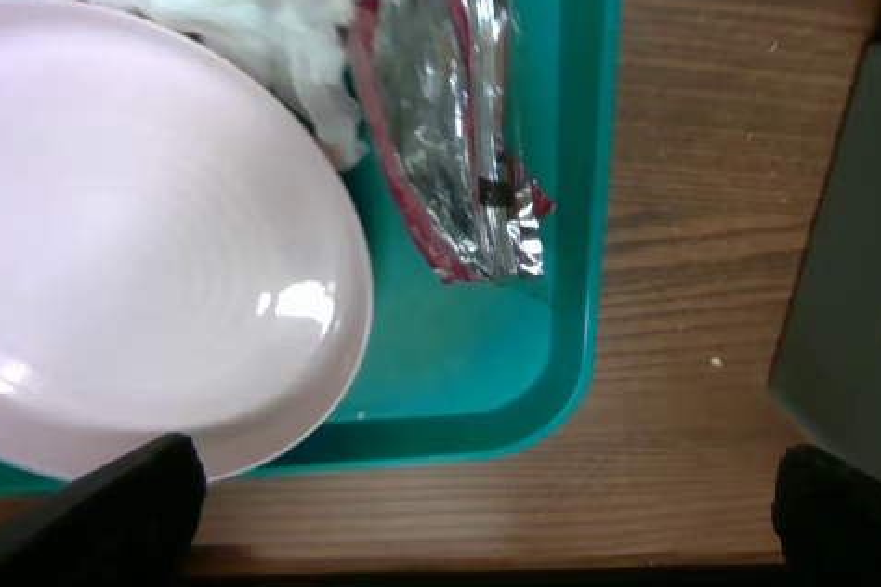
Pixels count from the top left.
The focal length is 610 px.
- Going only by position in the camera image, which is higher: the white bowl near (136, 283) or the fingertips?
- The white bowl near (136, 283).
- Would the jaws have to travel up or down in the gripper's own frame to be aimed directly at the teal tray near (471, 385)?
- Down.
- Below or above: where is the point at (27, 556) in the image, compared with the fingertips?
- Below.
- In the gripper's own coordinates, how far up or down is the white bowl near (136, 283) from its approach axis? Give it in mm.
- Down by 38 millimeters.
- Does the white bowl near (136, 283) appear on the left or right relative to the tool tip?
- Left.
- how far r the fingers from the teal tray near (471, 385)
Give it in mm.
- About 171 millimeters.
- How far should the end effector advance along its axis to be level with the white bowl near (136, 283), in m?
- About 0.129 meters.
